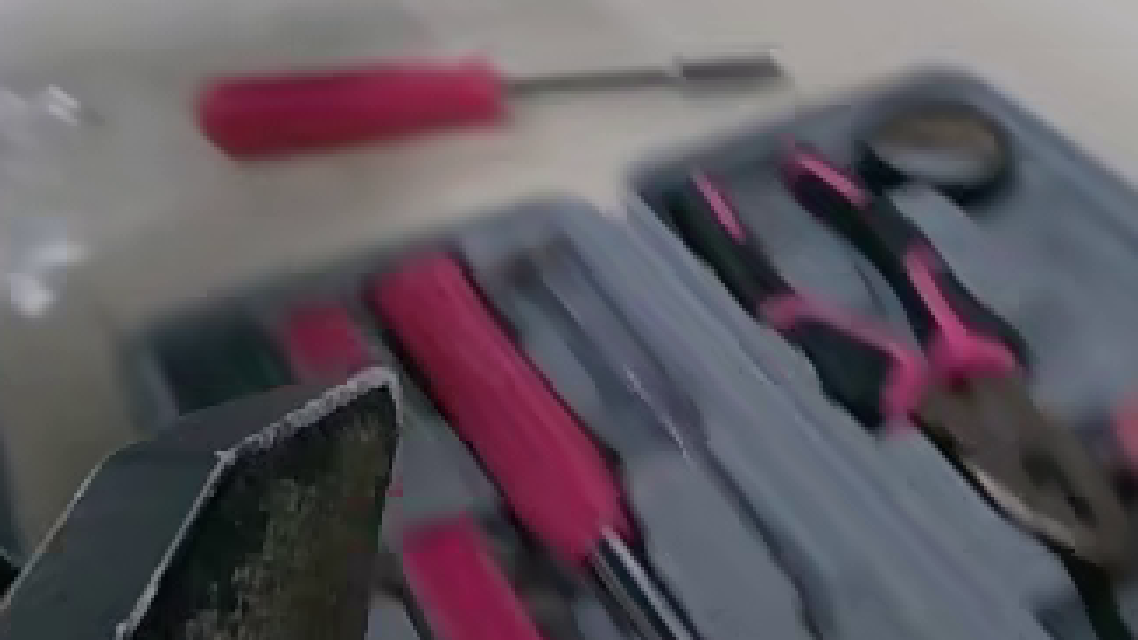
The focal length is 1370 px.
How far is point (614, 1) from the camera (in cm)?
47.1
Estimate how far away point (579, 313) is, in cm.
33.1
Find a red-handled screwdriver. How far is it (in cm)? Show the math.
Pixel: (267, 117)
Opposite edges: (201, 122), (780, 69)
Apparent size = √((780 - 201)² + (122 - 69)²) = 581 px
True size ≈ 17.5 cm
Depth = focal length · true size / apparent size = 1370 · 17.5 / 581 = 41.3 cm
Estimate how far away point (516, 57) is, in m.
0.442
